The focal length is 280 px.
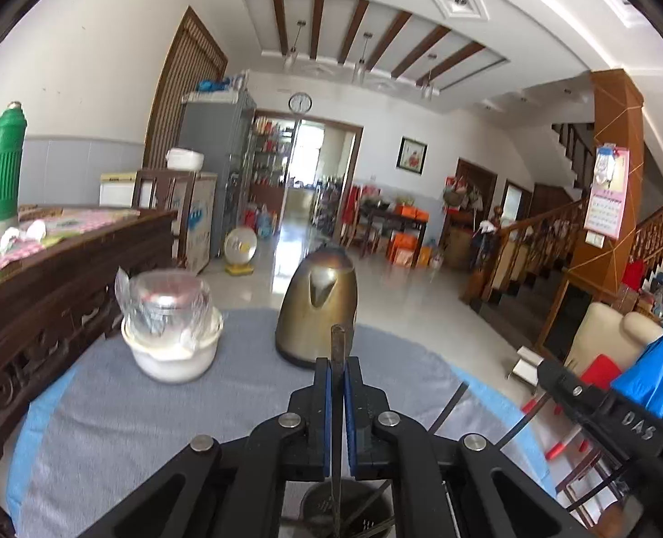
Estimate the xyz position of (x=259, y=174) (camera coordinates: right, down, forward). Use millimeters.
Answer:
(-1169, -1579, 4323)

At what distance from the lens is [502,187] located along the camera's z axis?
4.647 meters

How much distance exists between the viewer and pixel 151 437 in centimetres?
26.8

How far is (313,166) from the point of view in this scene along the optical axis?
4.610 m

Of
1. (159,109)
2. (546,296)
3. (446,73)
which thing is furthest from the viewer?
(446,73)

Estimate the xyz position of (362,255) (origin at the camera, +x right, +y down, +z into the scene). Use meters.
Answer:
(0.466, -0.199, 4.184)

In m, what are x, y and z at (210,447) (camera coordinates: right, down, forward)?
(-0.035, 0.050, 0.062)

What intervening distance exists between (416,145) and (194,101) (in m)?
3.540

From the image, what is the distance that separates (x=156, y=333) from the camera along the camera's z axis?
33.9cm

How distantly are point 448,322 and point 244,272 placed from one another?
78.18 inches

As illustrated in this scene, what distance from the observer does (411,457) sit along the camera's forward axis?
61 millimetres

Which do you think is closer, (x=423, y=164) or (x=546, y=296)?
(x=546, y=296)

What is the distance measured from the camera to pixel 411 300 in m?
2.796

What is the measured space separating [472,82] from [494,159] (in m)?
2.258

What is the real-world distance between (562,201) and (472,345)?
420.0cm

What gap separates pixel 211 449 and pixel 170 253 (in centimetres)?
89.3

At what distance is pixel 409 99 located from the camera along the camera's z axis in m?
3.916

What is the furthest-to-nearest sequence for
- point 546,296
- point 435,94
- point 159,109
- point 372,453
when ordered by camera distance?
point 435,94
point 546,296
point 159,109
point 372,453

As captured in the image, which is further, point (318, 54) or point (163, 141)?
point (318, 54)

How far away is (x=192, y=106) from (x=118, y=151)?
3.777 ft

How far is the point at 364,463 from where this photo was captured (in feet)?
0.212

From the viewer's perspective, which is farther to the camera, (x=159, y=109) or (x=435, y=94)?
(x=435, y=94)

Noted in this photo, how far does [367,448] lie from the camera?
70mm
